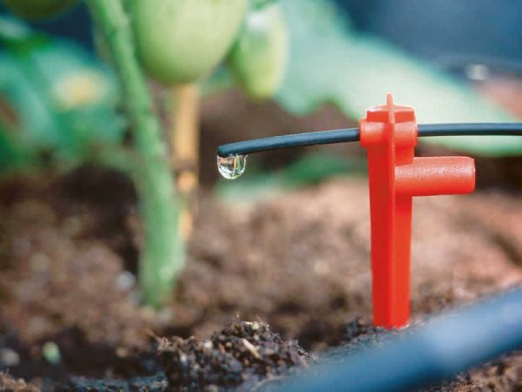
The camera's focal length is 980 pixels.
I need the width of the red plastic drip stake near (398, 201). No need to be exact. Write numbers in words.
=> twenty-three millimetres
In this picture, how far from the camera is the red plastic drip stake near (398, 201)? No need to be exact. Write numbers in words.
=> two hundred twenty-eight millimetres
